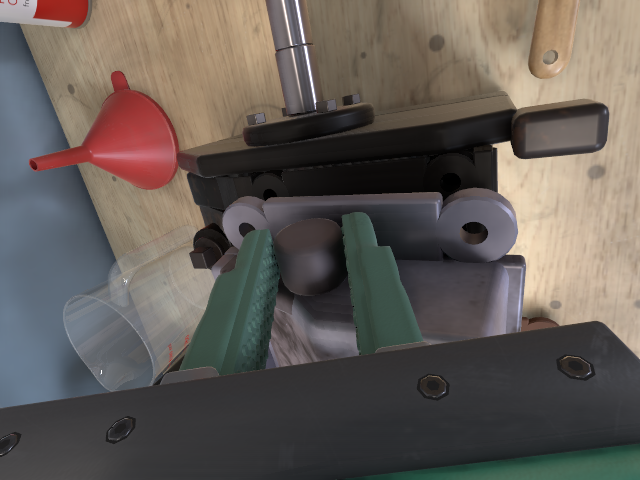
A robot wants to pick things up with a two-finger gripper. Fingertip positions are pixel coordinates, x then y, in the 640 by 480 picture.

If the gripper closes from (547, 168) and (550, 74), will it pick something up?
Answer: Yes

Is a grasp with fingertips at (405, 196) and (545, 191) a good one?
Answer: No

